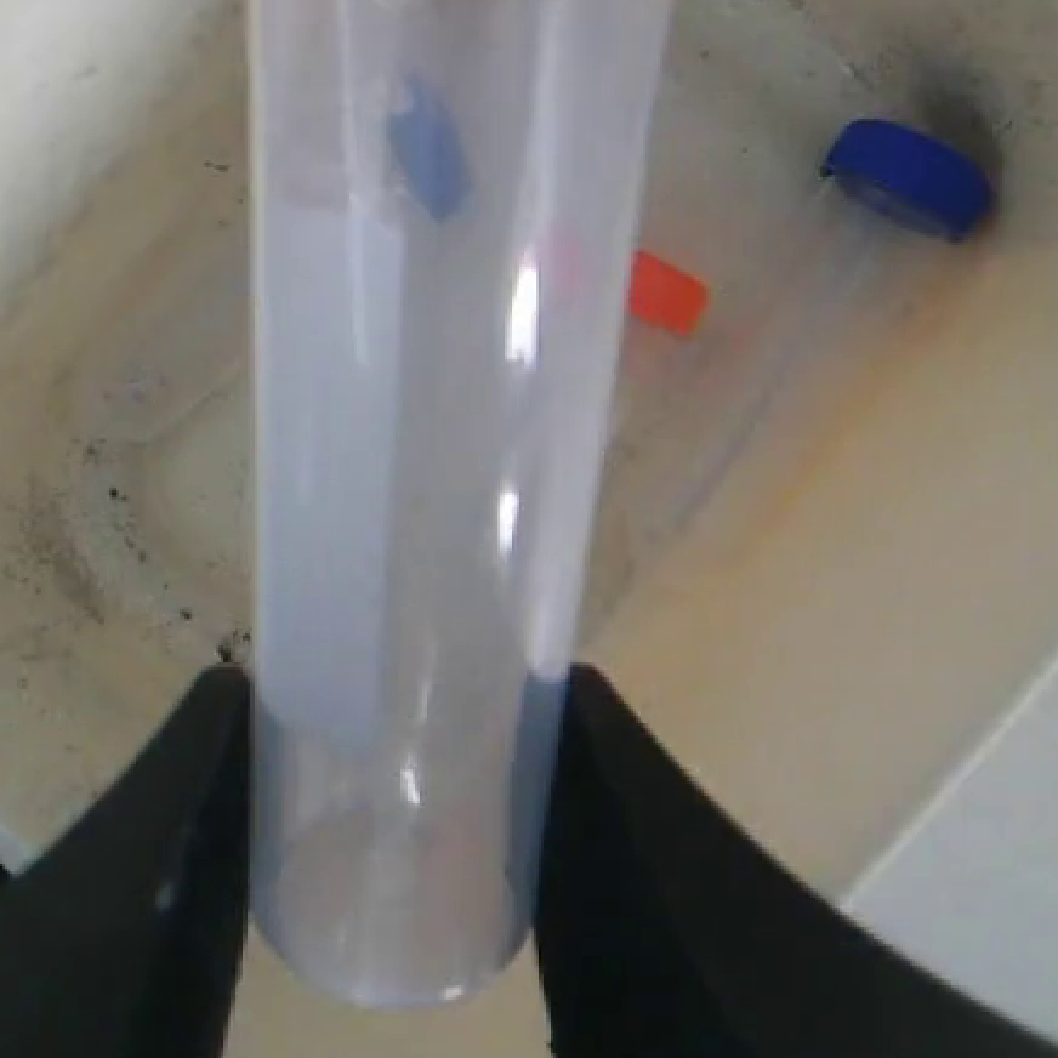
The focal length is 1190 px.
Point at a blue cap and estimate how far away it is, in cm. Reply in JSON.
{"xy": [889, 168], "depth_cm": 27.0}
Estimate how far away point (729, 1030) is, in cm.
6.3
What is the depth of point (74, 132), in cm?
23.5
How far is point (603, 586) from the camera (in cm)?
29.2
